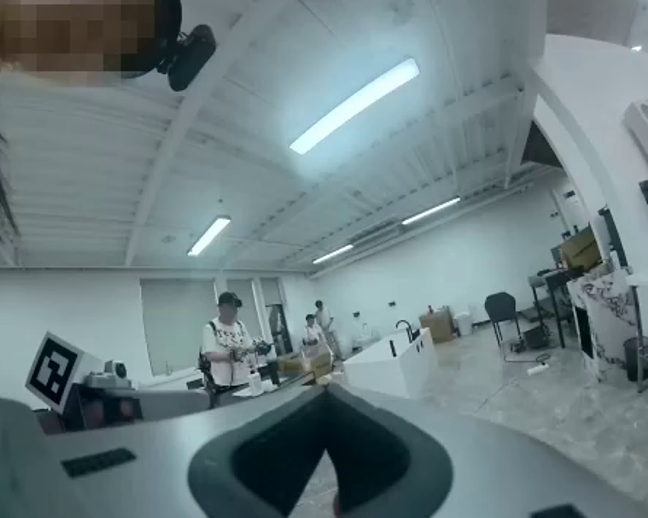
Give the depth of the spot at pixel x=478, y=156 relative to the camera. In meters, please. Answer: 2.925 meters.
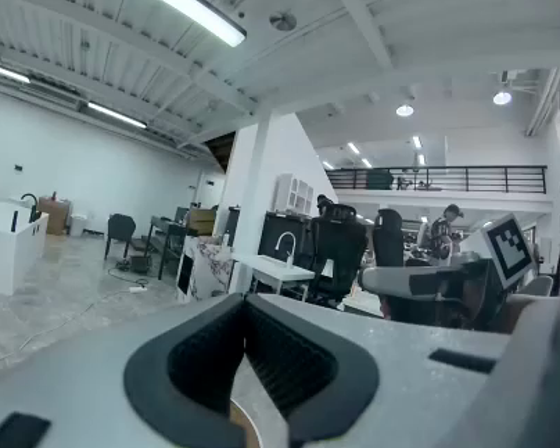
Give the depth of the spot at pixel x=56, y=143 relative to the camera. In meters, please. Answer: 2.458 meters.
